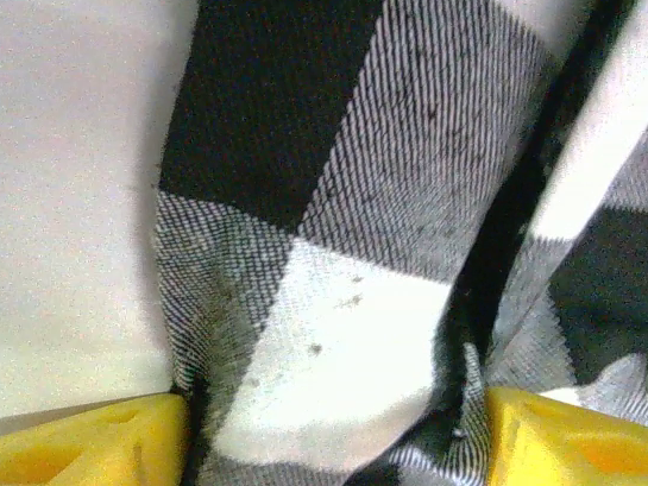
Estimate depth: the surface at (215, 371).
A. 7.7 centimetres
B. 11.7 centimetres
A. 7.7 centimetres
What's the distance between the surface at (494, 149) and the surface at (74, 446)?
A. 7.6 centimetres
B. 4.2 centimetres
A. 7.6 centimetres
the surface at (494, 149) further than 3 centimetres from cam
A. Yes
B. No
A. Yes
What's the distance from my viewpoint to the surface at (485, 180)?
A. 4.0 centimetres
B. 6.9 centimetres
B. 6.9 centimetres
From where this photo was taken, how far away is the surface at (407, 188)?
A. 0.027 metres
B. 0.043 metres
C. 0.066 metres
C. 0.066 metres
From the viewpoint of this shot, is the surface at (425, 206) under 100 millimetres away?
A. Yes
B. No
A. Yes
